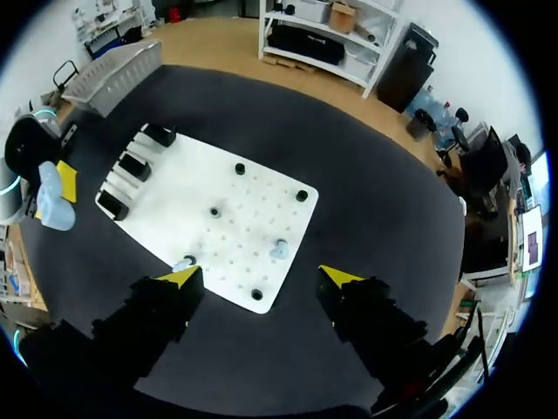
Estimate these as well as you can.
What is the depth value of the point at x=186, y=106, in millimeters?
267 millimeters
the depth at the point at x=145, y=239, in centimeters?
19.0 centimeters
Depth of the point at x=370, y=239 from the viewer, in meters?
0.213 meters
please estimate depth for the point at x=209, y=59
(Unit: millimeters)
1478 millimeters
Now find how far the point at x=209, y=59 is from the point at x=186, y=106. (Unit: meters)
1.908 meters
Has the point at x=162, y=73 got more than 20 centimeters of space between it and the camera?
Yes
